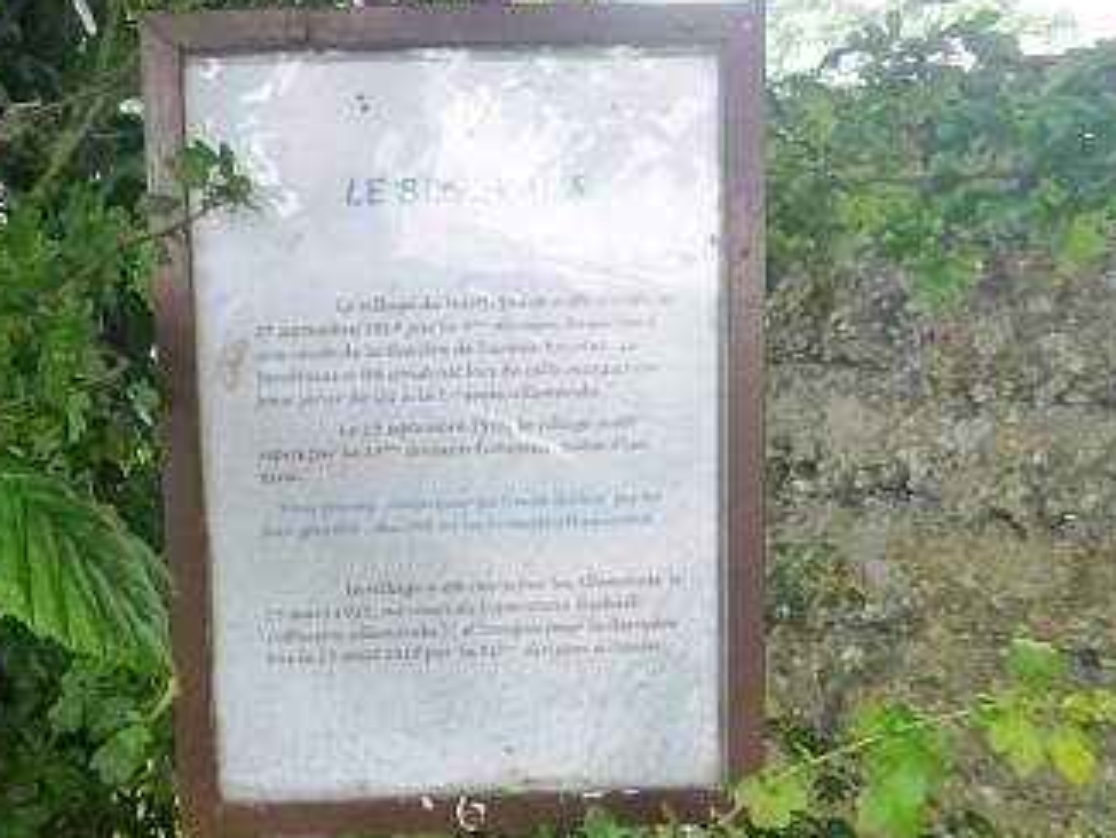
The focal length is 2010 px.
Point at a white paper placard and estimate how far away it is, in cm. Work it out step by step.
Location: (465, 420)
Edges: (458, 49), (465, 791)
Size in pixels = √((465 - 458)² + (791 - 49)²) = 742 px
Physical size ≈ 28.4 cm
Depth = focal length × physical size / size in pixels = 2010 × 28.4 / 742 = 76.9 cm
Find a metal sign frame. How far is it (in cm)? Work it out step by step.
Location: (739, 382)
Edges: (417, 829), (513, 5)
Size in pixels = √((513 - 417)² + (829 - 5)²) = 830 px
Physical size ≈ 31.7 cm
Depth = focal length × physical size / size in pixels = 2010 × 31.7 / 830 = 76.8 cm
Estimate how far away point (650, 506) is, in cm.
78.0
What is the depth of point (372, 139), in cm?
76.1
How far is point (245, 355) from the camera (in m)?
0.765
